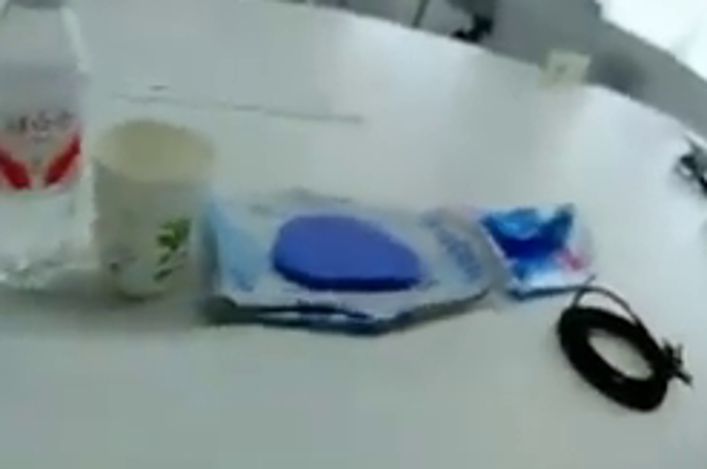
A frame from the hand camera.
> If the camera were centred on the bottle at (30, 61) and should pan to centre the paper cup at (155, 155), which pan direction would be an error, left or right? Return JSON.
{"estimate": "left"}
> If the paper cup is handed over to where the bottle at (30, 61) sits, which way does it travel in the image, left or right? Return JSON.
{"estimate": "left"}
